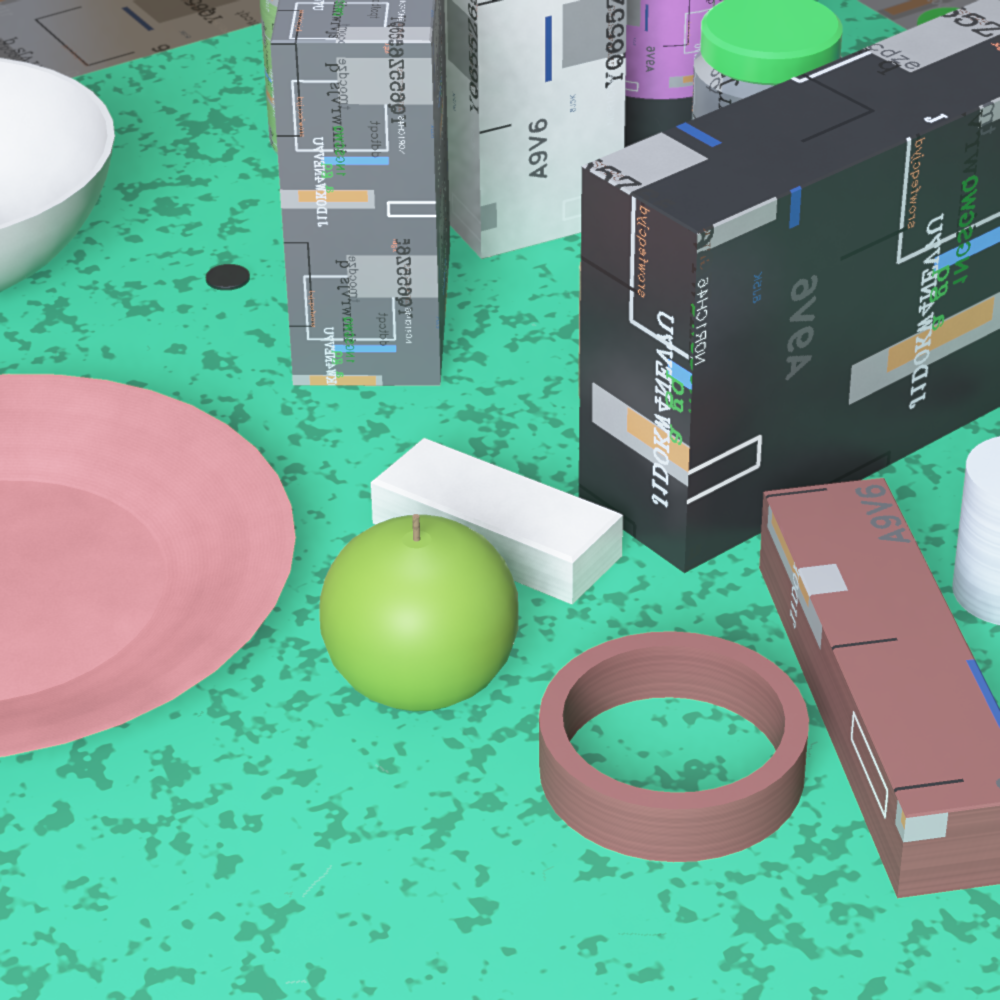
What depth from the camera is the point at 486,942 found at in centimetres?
87.6

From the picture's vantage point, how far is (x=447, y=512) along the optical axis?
1.027 metres

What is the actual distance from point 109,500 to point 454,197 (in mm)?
247

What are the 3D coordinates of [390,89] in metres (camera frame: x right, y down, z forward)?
(-0.042, -0.159, 1.050)

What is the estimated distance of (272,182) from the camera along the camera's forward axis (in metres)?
1.271

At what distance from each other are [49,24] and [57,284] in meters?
2.303

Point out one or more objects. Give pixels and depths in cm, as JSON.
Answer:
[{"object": "coin", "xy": [227, 277], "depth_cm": 120.0}, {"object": "block", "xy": [508, 513], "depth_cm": 102.4}]

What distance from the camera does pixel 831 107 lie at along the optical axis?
1.011 m

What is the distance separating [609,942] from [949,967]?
0.356 feet

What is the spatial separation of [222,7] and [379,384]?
240.8 cm

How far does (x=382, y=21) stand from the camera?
1.051 metres

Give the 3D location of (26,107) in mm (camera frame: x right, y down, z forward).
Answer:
(-217, -180, 1245)

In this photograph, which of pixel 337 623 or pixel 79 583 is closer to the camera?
pixel 337 623

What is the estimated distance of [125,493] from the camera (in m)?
1.065

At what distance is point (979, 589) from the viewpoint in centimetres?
100.0

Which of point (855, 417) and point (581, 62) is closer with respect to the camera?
point (855, 417)

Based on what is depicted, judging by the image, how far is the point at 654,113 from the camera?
1254mm
